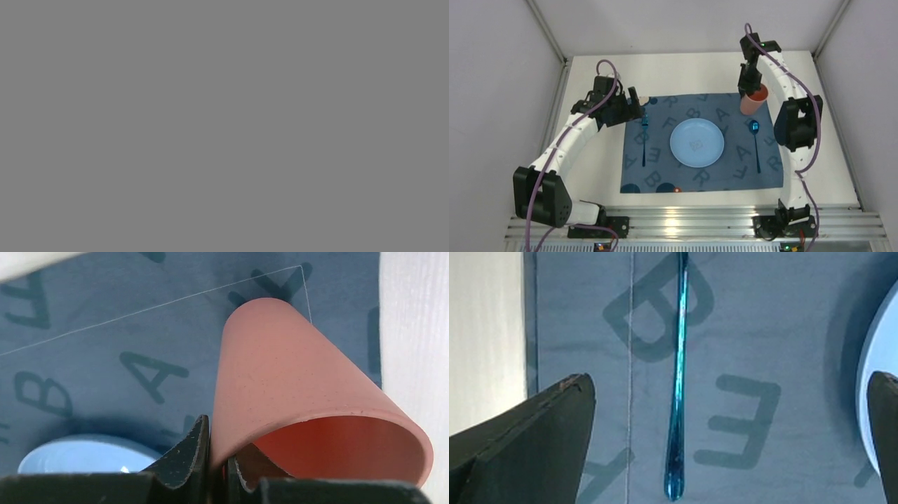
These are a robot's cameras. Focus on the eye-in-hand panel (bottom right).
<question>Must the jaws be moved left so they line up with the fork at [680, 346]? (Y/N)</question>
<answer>Y</answer>
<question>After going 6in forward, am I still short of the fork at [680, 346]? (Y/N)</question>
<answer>N</answer>
